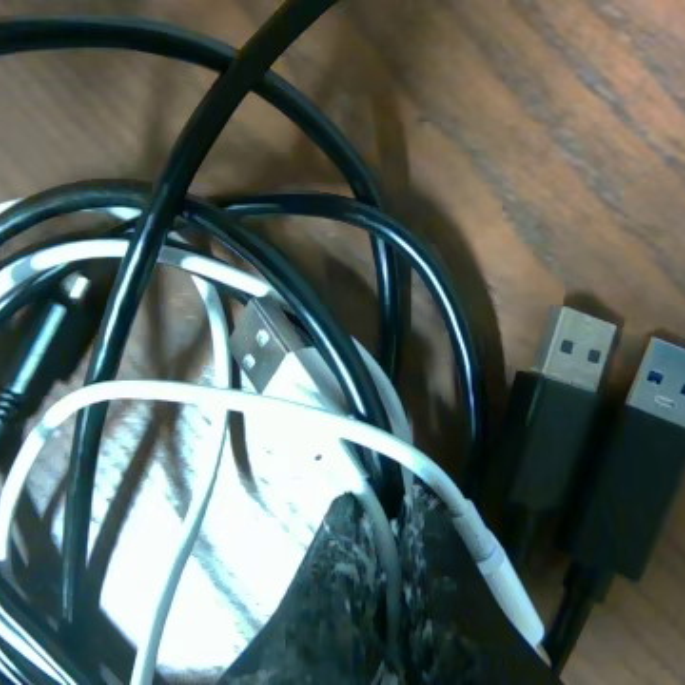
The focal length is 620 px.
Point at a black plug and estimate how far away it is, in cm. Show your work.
Position in the image: (615, 526)
Edge pixels: (584, 496), (660, 526)
Span in pixels = √((660 - 584)² + (526 - 496)²) = 82 px
Actual span ≈ 1.3 cm
Distance = focal length · actual span / span in pixels = 620 · 1.3 / 82 = 9.8 cm
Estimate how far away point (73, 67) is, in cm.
12.6
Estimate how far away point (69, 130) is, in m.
0.127
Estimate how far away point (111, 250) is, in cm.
10.7
